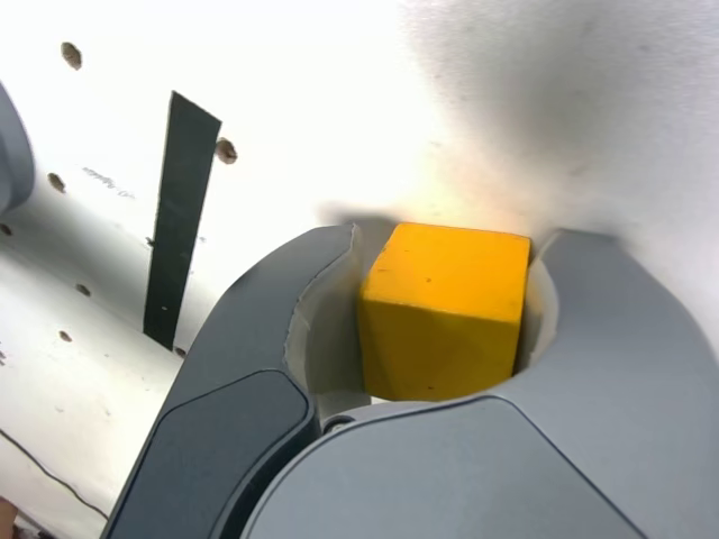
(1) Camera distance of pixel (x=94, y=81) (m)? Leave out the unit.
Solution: 0.155
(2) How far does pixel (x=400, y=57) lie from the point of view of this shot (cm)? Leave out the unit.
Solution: 11.3
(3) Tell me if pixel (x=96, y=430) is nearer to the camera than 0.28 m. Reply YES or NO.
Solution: NO
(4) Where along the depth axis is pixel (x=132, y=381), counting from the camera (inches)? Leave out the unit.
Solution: 11.3
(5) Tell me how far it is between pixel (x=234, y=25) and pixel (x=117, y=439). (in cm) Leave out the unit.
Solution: 35.7
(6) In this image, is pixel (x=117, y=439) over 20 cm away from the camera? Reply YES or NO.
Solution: YES
